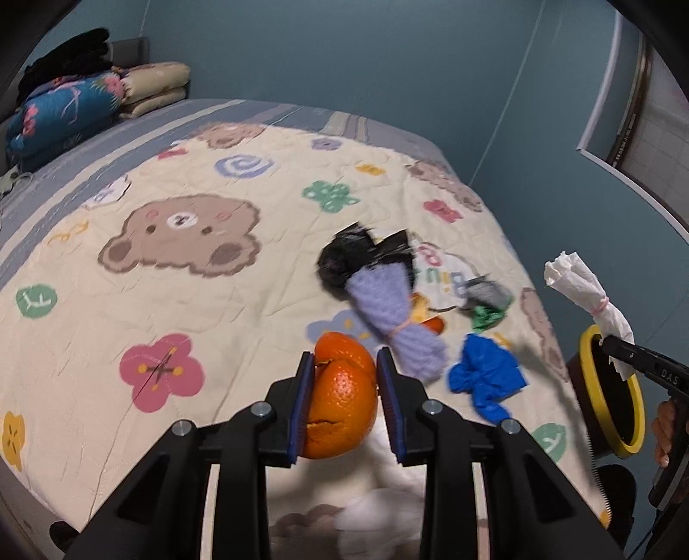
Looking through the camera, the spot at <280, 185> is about 421 millimetres away.
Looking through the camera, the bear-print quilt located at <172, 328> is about 211 millimetres away.
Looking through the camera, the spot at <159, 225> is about 298 millimetres away.
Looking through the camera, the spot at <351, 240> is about 288 millimetres away.
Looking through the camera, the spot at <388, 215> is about 430 millimetres away.
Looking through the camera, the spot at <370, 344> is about 254 millimetres away.
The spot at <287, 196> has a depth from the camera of 403 millimetres.
